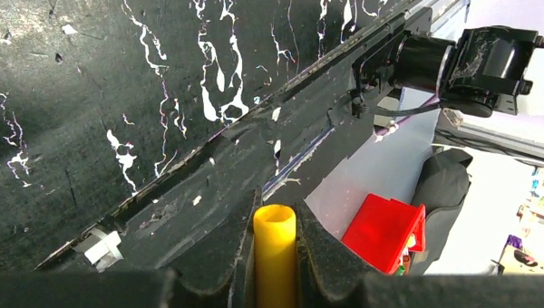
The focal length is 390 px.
- the point at (x=53, y=154) depth value: 184 millimetres
- the point at (x=289, y=16) depth value: 290 millimetres
- the point at (x=79, y=48) depth value: 178 millimetres
- the point at (x=166, y=206) depth value: 255 millimetres
- the point at (x=8, y=226) depth value: 178 millimetres
- the point at (x=357, y=33) depth value: 384 millimetres
